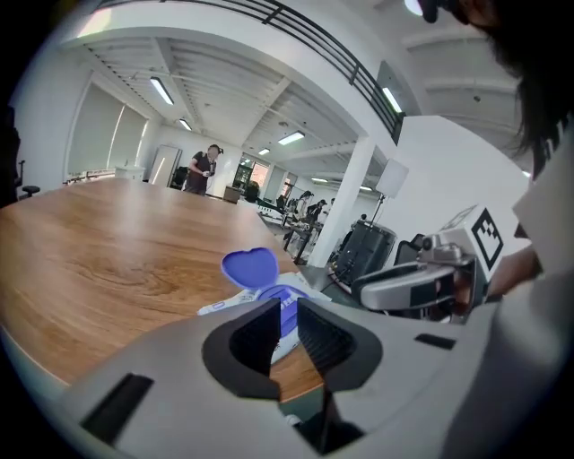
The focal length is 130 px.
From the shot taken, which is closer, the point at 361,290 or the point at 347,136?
the point at 361,290

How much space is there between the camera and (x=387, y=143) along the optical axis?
6.685ft

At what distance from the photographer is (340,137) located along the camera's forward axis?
8.760 feet

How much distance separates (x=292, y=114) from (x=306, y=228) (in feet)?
8.050

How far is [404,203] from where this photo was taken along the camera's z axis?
2.017 m

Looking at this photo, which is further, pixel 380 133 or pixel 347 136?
pixel 347 136

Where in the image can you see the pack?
(224, 307)

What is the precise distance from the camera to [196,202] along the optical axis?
64.2cm

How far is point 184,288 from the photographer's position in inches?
7.08

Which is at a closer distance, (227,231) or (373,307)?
(373,307)

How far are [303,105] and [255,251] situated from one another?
2.949 meters

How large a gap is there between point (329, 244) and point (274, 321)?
2306 millimetres

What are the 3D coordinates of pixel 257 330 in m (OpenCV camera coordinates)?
(-0.020, 0.064, 0.074)

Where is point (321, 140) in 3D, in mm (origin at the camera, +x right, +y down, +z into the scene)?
(807, -2255, 2983)

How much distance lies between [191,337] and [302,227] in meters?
2.128

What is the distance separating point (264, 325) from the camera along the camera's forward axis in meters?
0.080

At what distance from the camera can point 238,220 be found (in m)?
0.617

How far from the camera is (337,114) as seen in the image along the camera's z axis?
160.8 cm
